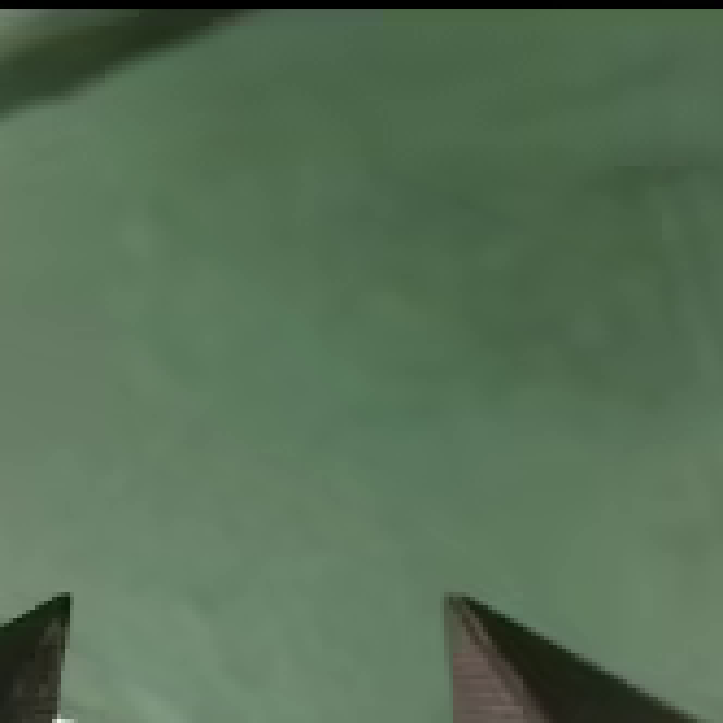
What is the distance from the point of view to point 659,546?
209 millimetres

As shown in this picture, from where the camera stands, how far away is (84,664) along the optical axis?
1.089 feet

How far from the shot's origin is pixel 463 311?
21.7 centimetres

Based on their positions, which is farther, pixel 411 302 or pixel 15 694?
pixel 411 302

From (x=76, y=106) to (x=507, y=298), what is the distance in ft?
0.415

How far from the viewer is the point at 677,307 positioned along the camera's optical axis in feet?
0.638

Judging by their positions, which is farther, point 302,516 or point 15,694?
point 302,516

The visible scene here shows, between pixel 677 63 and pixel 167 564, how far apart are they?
0.631 feet

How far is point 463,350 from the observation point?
220mm

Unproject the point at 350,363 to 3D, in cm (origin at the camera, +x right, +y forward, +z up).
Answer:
(-0.3, 23.7, -0.1)

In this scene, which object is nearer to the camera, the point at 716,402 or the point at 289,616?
the point at 716,402

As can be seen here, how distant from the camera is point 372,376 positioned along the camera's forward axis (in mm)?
235

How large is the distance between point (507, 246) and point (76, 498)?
16.9cm

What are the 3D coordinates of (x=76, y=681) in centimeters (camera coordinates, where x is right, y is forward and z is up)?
(-10.0, 33.8, -11.3)

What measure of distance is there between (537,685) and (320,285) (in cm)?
11.3

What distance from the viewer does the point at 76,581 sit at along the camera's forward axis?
1.052 feet

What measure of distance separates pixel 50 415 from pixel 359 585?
11.5cm

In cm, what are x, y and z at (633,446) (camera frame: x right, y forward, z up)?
(5.4, 20.6, -1.7)

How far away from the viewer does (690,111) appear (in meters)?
0.184

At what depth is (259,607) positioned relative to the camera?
27.7 cm

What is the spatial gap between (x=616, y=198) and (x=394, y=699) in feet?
0.460
